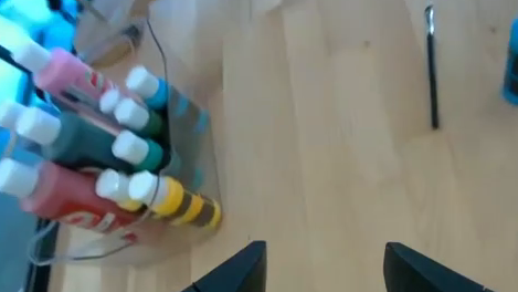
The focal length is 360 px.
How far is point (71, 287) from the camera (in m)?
0.457
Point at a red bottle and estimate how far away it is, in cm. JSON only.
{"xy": [53, 190], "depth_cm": 30.9}
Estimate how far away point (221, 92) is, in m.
0.457
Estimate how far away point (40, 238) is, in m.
0.493
